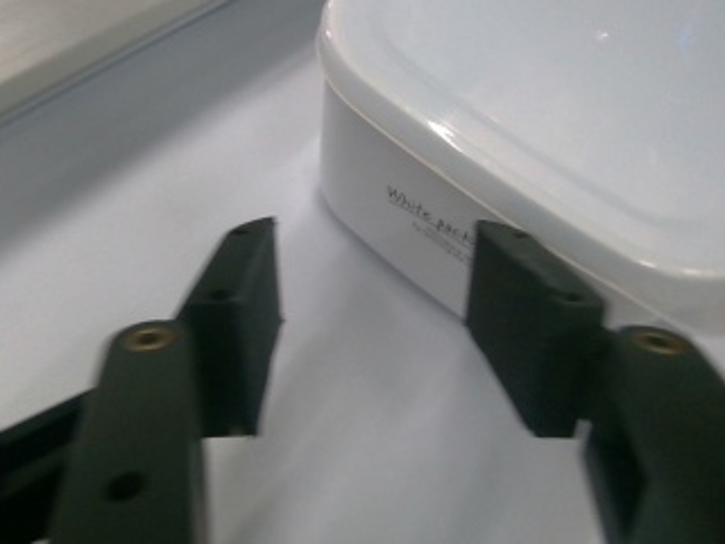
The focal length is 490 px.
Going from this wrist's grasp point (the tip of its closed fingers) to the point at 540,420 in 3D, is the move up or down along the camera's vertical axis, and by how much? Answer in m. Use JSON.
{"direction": "down", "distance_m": 0.023}

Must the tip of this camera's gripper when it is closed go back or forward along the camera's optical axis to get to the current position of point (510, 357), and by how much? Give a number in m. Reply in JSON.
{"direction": "back", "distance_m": 0.021}

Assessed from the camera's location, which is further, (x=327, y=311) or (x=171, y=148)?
(x=171, y=148)

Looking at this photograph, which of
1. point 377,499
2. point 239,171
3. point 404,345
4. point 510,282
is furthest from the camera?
point 239,171

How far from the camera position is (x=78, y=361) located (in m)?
0.13

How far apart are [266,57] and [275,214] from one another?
3.00 inches

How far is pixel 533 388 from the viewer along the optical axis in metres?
0.08

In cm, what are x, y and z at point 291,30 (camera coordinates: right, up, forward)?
(-3.0, 10.2, 20.6)

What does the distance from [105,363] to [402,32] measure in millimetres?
94

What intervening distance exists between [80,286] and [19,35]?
0.10m

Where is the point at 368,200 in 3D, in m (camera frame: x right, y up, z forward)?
(0.001, 0.020, 0.140)

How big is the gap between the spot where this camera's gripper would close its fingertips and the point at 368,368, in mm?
39

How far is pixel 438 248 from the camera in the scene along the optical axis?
125 millimetres

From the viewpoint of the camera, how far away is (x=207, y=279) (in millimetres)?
84

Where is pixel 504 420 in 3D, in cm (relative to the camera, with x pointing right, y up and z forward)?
(4.0, -4.2, 14.1)

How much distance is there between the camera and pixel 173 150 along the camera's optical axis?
0.17 metres

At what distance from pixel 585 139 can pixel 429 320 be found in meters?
0.07

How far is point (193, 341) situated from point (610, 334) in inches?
2.55

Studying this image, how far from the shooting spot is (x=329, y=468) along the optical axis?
12.7 cm

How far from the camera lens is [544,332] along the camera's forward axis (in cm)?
7.9

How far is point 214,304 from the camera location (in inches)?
3.01

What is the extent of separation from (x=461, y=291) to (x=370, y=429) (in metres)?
0.04

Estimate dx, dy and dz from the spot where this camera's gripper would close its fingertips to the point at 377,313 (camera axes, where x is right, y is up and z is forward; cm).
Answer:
(-0.1, -1.1, 3.8)

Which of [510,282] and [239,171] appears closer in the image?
[510,282]

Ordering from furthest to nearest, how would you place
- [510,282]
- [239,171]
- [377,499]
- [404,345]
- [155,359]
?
1. [239,171]
2. [404,345]
3. [377,499]
4. [510,282]
5. [155,359]

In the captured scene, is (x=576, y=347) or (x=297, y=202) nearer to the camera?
(x=576, y=347)

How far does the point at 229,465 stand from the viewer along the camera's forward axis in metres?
0.12
